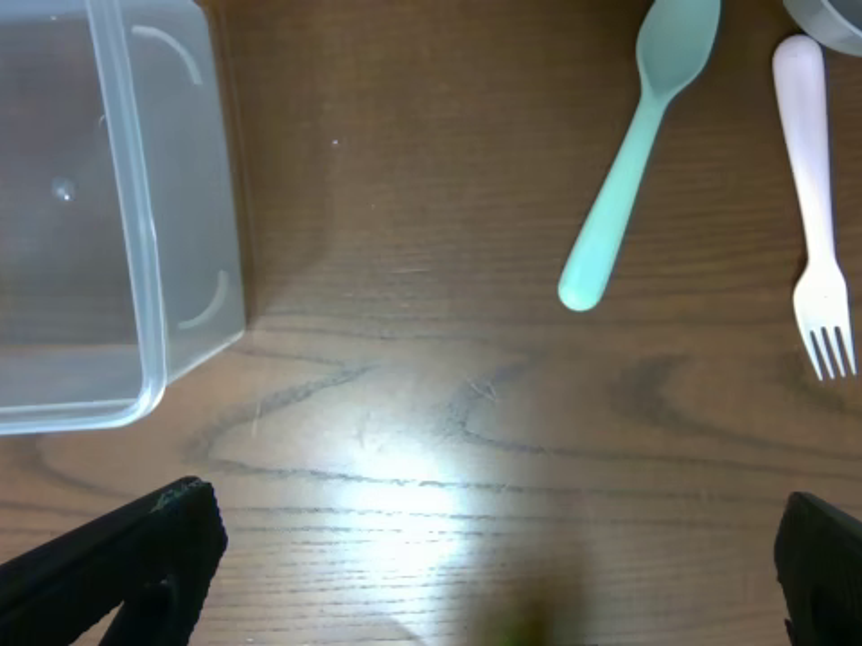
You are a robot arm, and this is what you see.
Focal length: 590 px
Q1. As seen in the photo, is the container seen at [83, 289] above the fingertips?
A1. Yes.

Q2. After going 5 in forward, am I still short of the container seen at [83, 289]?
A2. Yes.

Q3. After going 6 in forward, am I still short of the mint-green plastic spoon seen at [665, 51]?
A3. Yes.

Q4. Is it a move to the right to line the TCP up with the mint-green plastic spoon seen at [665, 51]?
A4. Yes.

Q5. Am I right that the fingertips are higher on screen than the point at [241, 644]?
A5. Yes.

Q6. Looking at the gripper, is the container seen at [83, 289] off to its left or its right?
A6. Left.

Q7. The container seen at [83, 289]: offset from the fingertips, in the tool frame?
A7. 8.3 in to the left; 1.5 in down; 8.0 in forward.

